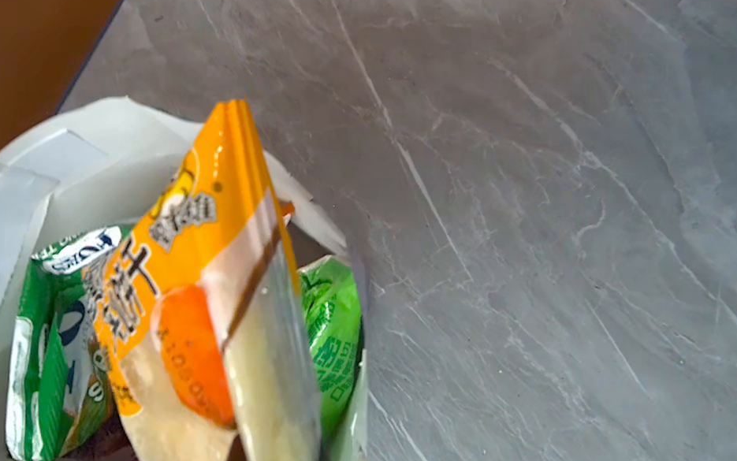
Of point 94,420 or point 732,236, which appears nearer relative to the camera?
point 94,420

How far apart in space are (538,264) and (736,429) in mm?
144

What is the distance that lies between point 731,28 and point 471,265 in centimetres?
29.3

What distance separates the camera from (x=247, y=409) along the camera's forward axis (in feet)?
0.27

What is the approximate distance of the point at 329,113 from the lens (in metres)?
0.52

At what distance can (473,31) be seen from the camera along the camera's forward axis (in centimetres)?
53.2

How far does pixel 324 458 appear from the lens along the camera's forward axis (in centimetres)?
9.0

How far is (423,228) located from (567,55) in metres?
0.20

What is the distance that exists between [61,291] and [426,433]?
28.5 centimetres

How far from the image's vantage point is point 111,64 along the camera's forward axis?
59.0cm

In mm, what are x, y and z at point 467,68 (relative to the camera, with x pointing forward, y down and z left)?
(520, -148, -91)

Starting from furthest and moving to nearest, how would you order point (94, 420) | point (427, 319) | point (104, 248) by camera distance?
point (427, 319)
point (94, 420)
point (104, 248)

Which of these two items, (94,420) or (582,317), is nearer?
(94,420)

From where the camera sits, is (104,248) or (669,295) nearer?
(104,248)

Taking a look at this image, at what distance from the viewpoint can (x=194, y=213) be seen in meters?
0.10

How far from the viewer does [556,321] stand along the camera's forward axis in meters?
0.43

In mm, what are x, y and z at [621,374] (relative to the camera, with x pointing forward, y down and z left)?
(417, 89, -168)

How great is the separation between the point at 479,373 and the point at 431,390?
0.122ft

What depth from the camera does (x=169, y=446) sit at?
0.12m

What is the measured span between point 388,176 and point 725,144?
0.26 meters

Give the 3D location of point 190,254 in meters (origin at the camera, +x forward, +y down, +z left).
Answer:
(0.098, 0.004, 0.034)

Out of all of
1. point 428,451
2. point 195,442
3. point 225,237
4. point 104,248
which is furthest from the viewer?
point 428,451

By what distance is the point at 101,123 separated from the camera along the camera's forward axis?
0.22 m
